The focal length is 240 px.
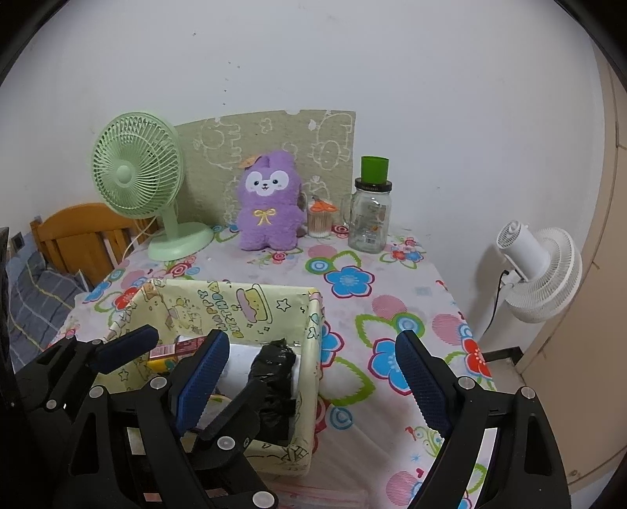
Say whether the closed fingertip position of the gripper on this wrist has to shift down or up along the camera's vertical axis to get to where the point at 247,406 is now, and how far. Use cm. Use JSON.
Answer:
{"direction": "down", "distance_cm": 2.7}

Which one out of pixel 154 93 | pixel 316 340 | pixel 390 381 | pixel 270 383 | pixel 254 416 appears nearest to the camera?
pixel 254 416

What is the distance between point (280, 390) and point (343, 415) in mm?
68

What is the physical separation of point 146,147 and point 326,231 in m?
0.409

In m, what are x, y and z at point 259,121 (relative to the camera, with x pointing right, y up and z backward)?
(-0.118, 0.336, -0.470)

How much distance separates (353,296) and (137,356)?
0.989ft

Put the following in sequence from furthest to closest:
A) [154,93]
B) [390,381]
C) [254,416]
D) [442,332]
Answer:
[154,93] > [442,332] > [390,381] > [254,416]

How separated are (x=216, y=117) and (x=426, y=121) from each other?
495 mm

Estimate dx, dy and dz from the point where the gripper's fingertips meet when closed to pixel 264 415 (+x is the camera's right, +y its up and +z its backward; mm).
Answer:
(-39, -83, -38)

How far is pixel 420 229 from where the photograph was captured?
0.594 metres

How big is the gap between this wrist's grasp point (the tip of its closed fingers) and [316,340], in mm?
49

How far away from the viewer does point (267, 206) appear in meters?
0.455

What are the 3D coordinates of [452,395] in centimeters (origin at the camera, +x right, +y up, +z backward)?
(4.9, -4.4, -6.5)

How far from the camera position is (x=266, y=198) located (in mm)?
455

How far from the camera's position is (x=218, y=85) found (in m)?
0.414

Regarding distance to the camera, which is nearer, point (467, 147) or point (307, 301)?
point (307, 301)

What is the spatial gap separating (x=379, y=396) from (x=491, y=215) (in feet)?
2.059

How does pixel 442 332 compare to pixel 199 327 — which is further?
pixel 442 332

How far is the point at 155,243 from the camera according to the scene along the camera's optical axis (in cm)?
48.7

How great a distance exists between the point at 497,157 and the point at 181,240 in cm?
83.2

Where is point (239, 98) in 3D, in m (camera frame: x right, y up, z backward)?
(-0.166, 0.390, -0.436)

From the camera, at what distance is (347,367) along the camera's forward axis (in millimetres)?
258

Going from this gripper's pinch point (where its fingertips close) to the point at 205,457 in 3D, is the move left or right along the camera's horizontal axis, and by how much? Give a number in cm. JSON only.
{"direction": "left", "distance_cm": 4.0}

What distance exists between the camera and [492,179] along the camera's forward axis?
1.618ft

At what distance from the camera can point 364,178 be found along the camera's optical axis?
41.5cm

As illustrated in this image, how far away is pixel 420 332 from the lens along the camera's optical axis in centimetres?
29.7

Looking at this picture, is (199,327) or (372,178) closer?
(199,327)
